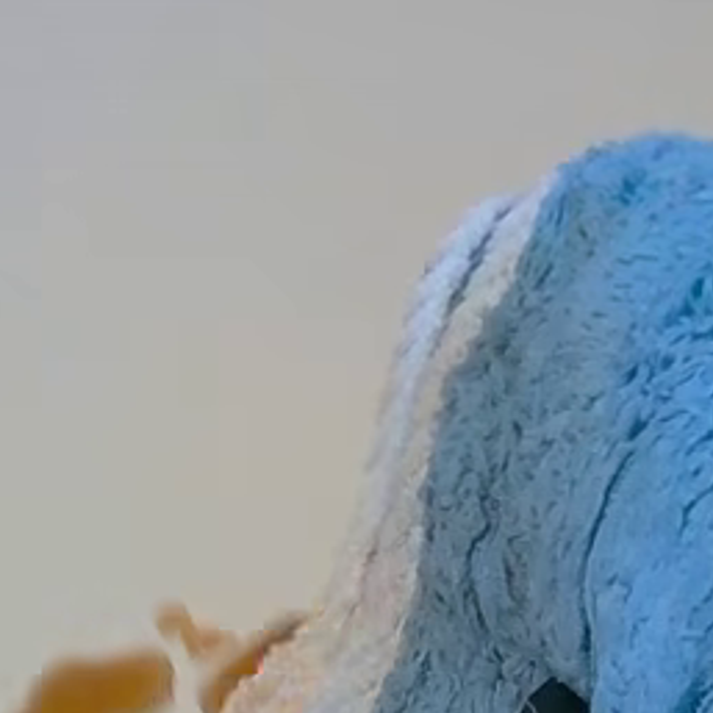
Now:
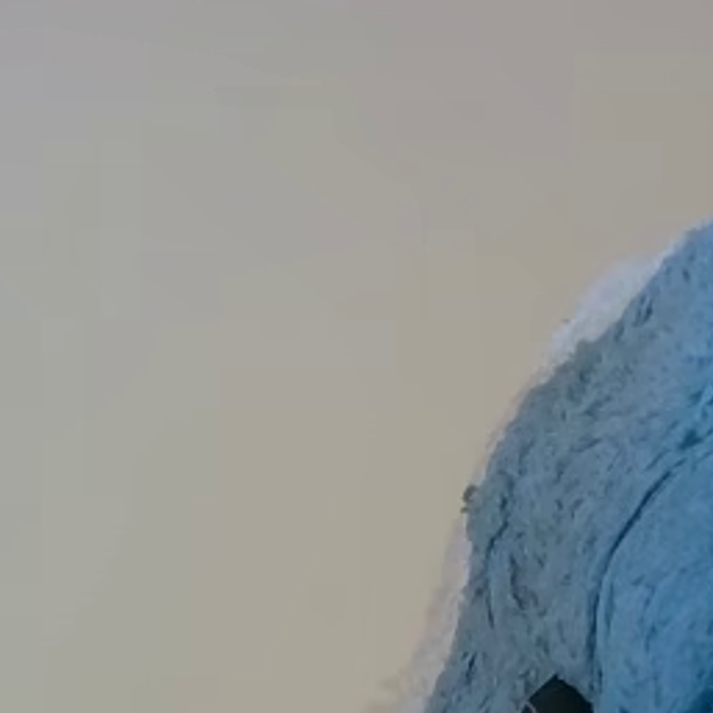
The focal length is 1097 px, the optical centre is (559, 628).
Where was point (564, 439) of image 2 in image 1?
moved
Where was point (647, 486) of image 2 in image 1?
moved
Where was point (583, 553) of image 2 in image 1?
moved
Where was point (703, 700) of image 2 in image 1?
moved
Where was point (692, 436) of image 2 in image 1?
moved
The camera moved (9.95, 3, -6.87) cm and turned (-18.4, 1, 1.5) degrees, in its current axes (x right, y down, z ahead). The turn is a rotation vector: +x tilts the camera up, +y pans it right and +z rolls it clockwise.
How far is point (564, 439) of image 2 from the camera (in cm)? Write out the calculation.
Match in image 1: it moved, so can't triangulate
Estimated depth ≈ 11.7 cm
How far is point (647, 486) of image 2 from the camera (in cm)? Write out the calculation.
Match in image 1: it moved, so can't triangulate
Estimated depth ≈ 10.4 cm
